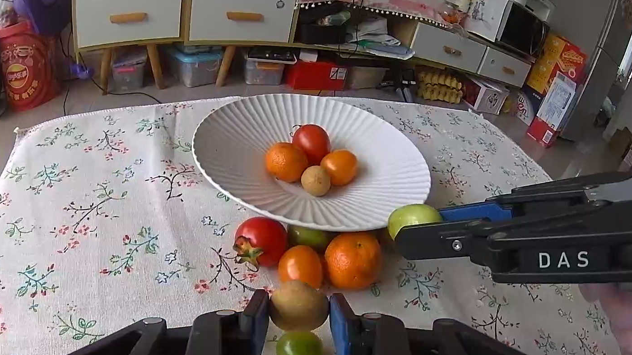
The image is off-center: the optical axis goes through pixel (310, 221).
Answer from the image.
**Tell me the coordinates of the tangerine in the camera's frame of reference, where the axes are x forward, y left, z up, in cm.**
(27.8, 1.0, 5.0)

